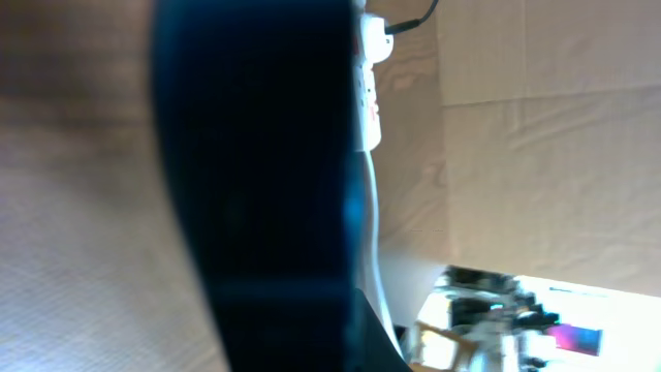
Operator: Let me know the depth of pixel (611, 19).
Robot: around 60.2 cm
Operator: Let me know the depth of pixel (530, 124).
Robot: around 71.0 cm
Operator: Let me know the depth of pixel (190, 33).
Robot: around 23.1 cm
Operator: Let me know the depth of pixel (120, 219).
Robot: around 20.1 cm
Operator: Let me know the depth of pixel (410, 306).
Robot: around 65.0 cm
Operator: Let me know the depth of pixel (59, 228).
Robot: around 17.6 cm
